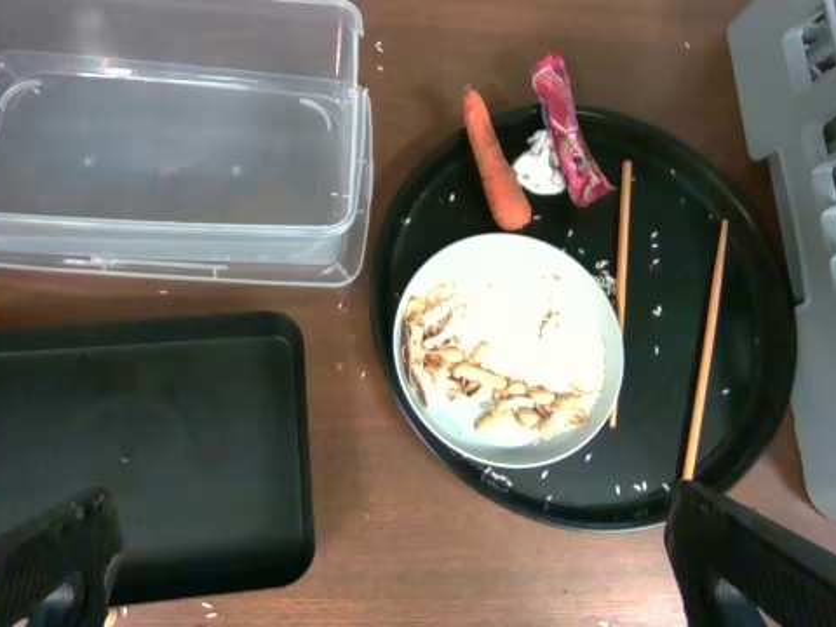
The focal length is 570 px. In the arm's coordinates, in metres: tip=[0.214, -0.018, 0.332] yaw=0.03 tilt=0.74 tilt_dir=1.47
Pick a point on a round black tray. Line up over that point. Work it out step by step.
Round black tray: at (600, 490)
Going straight down, the gripper lands at: (343, 483)
Offset right in the image ≈ 0.200 m
Offset up in the image ≈ -0.004 m
Image right, in the arm's axes = (cos(yaw), sin(yaw)) = (cos(0.03), sin(0.03)) = (1.000, 0.030)
Image up, in the arm's axes = (-sin(yaw), cos(yaw)) = (-0.030, 1.000)
Move = offset right × image right + offset up × image up = 0.200 × (1.000, 0.030) + (-0.004) × (-0.030, 1.000) = (0.200, 0.002) m
Goal = tip + move = (0.214, -0.018) + (0.200, 0.002) = (0.414, -0.016) m
Length of the move = √(0.200² + 0.002²) = 0.200 m
Already lined up (within 0.02 m)? 0.200 ≥ 0.02, so no
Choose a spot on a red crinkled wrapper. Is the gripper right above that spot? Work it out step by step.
Red crinkled wrapper: at (589, 185)
Going straight down, the gripper lands at: (343, 483)
Offset right in the image ≈ 0.203 m
Offset up in the image ≈ 0.247 m
Image right, in the arm's axes = (cos(yaw), sin(yaw)) = (cos(0.03), sin(0.03)) = (1.000, 0.030)
Image up, in the arm's axes = (-sin(yaw), cos(yaw)) = (-0.030, 1.000)
Move = offset right × image right + offset up × image up = 0.203 × (1.000, 0.030) + 0.247 × (-0.030, 1.000) = (0.196, 0.253) m
Goal = tip + move = (0.214, -0.018) + (0.196, 0.253) = (0.410, 0.235) m
Length of the move = √(0.196² + 0.253²) = 0.320 m
Lined up (within 0.02 m)? 0.320 ≥ 0.02, so no
